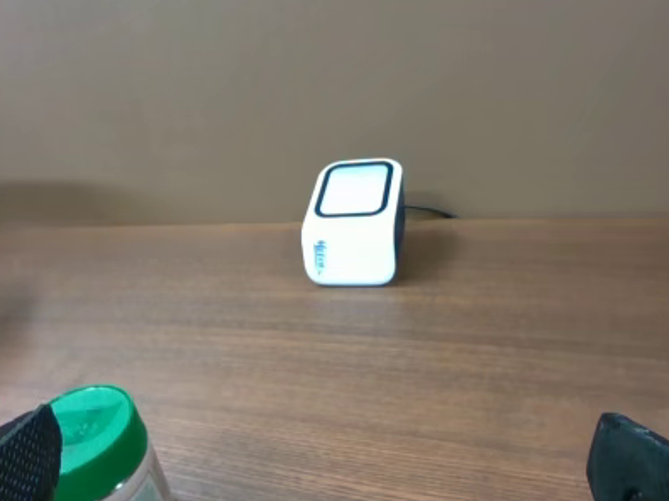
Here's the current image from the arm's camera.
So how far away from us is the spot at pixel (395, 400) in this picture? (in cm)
37.7
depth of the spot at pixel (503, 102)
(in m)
0.560
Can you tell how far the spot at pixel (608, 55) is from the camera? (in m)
0.512
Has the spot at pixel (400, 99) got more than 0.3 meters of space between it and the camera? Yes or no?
Yes.
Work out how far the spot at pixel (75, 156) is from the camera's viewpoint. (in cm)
75.9
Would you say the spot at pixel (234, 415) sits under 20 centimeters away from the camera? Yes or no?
No.
